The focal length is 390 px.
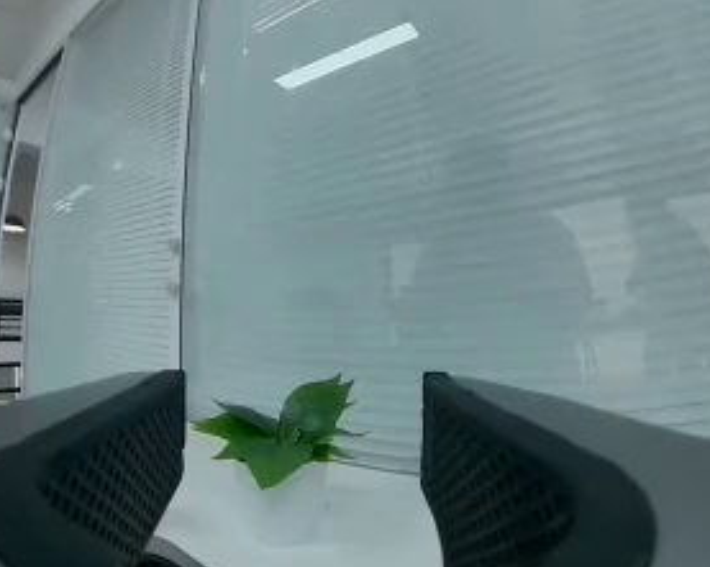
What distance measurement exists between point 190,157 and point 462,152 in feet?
1.94

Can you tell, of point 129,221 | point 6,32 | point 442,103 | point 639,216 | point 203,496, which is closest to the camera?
point 639,216

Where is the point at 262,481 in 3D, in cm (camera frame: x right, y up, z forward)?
(-7.0, -16.3, 30.8)

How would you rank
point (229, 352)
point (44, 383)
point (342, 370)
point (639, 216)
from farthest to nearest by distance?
1. point (44, 383)
2. point (229, 352)
3. point (342, 370)
4. point (639, 216)

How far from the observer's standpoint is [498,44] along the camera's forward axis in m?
0.48

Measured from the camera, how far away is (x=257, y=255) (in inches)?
27.06

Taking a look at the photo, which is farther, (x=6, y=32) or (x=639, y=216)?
(x=6, y=32)

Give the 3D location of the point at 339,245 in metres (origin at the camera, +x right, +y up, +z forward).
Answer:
(-0.023, 0.059, 0.610)

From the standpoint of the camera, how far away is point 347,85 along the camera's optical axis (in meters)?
0.60

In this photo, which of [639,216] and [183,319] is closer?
[639,216]

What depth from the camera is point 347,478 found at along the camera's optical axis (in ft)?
1.80

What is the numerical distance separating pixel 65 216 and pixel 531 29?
1427 millimetres

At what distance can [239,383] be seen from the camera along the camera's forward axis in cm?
70.5

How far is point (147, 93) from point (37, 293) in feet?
3.02

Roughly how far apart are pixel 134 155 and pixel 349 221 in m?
0.70

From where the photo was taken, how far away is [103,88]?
103.6cm

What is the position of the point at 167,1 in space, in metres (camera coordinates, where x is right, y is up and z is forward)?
(-0.558, 0.835, 0.878)

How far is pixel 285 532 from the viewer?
37.9 centimetres

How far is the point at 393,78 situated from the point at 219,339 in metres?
0.57

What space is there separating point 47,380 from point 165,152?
3.177 ft

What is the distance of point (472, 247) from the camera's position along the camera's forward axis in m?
0.52

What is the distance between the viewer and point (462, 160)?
0.52 meters

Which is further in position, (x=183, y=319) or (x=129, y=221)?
(x=129, y=221)
